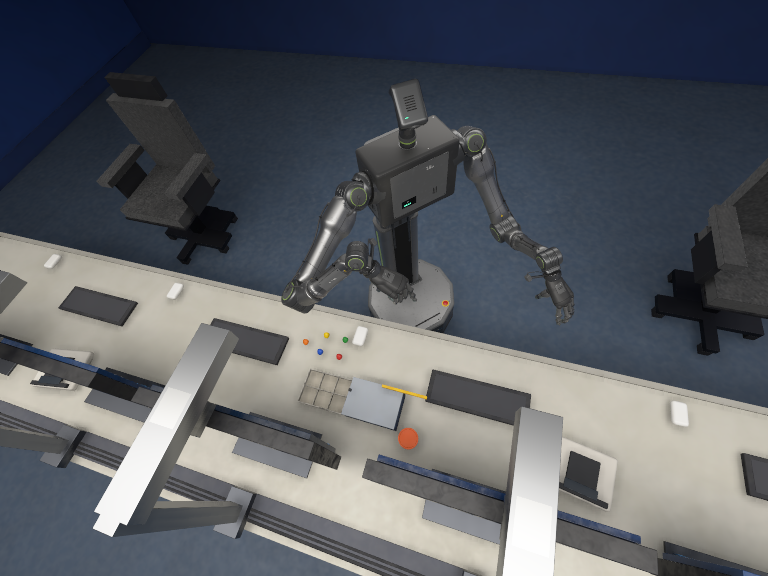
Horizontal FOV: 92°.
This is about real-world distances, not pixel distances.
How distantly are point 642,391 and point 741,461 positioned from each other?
38.8 cm

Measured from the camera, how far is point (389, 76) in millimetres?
4212

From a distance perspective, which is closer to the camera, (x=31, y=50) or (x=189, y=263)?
(x=189, y=263)

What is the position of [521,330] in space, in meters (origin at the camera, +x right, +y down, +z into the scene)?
(0.954, 0.295, 2.563)

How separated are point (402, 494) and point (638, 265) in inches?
94.77

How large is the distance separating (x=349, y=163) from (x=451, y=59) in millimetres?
1872

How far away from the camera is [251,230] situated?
3249 mm

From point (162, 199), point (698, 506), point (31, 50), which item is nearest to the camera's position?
point (698, 506)

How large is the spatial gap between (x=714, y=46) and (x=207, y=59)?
18.211 feet

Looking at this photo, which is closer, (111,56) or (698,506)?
(698,506)

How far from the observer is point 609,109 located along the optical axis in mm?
3598

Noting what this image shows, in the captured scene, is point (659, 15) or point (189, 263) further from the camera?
point (659, 15)

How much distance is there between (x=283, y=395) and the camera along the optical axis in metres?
1.732

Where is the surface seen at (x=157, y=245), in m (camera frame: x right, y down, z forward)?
(-2.000, -0.375, 3.263)

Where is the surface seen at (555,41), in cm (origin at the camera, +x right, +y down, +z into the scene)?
(173.6, -249.6, 374.2)

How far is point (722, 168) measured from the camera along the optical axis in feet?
10.195

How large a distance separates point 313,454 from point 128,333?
1469 mm

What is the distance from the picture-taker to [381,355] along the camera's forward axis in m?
1.785

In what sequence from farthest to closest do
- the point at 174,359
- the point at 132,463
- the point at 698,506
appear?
the point at 174,359 > the point at 698,506 > the point at 132,463

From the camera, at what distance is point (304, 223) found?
10.605 ft

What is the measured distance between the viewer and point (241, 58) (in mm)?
4707

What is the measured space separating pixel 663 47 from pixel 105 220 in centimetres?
554.8

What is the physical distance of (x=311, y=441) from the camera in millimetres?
1096
